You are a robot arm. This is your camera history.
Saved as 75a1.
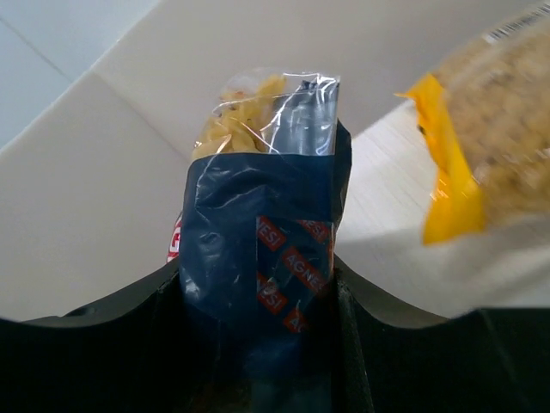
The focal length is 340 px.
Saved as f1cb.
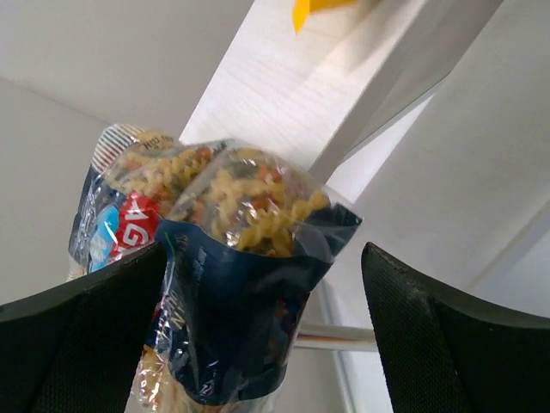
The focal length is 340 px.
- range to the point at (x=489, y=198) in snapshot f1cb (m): 0.374
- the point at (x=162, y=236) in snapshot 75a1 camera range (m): 0.478
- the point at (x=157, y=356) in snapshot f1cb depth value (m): 0.143
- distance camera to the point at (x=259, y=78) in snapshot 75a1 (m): 0.121
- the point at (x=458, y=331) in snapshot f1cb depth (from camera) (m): 0.068
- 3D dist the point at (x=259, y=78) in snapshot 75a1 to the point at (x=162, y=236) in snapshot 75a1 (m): 0.398
